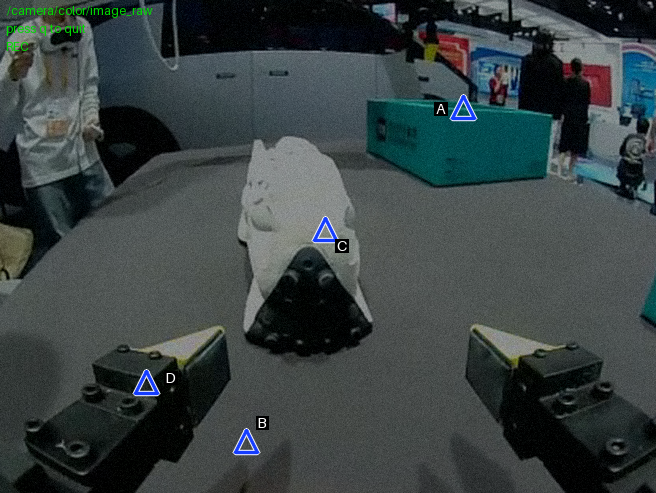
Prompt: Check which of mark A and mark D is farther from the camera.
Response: mark A

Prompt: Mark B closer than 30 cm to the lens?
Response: yes

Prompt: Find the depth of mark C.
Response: 19.4 cm

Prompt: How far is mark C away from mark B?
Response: 13.0 cm

